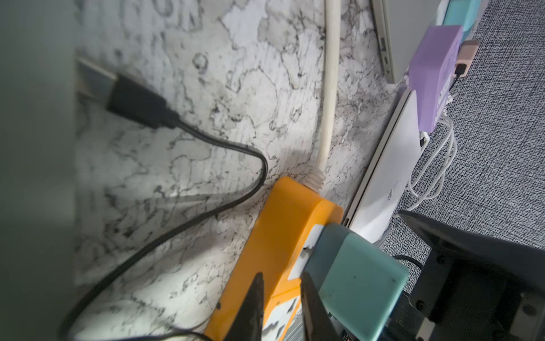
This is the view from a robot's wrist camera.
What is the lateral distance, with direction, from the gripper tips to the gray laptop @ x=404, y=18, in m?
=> Right by 0.088 metres
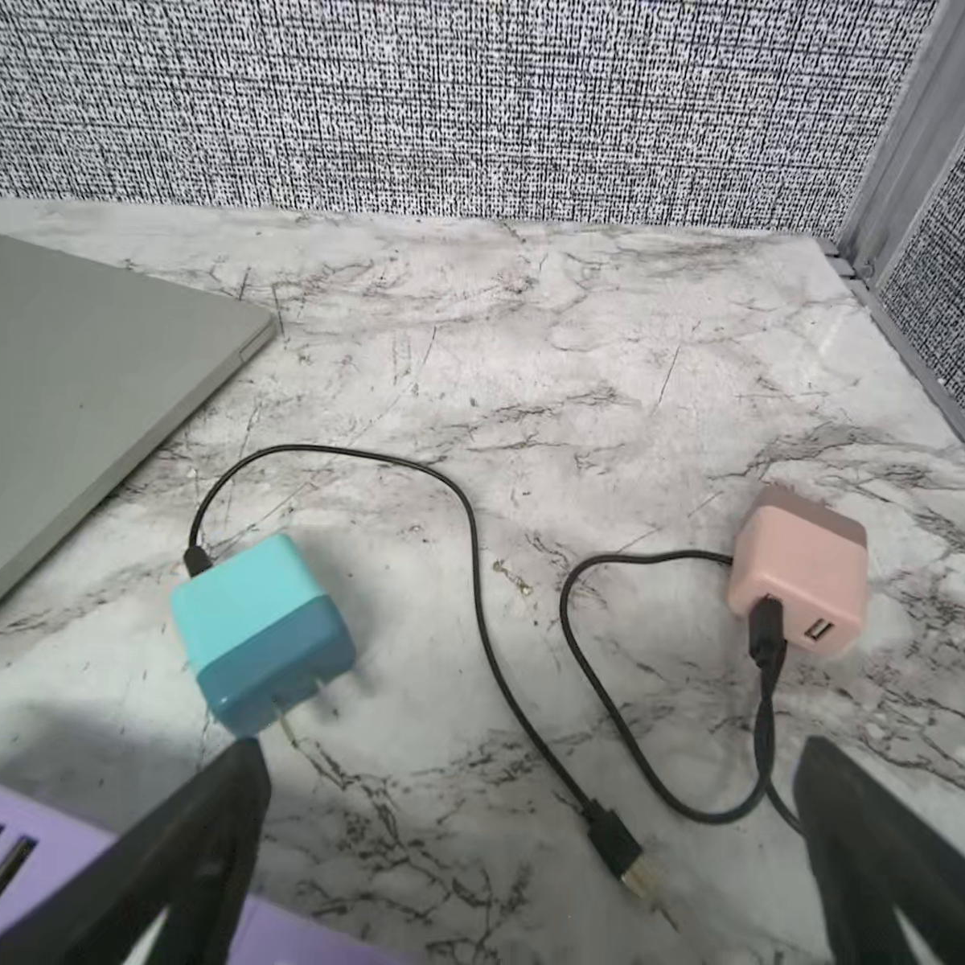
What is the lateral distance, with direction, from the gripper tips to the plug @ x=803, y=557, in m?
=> Right by 0.094 metres
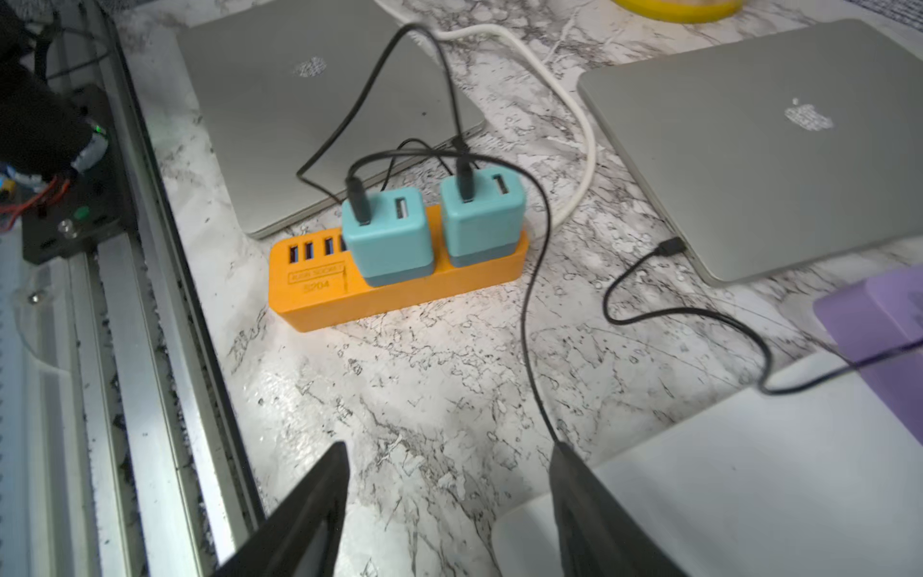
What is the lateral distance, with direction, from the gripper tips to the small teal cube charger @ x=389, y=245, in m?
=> Left by 0.032 metres
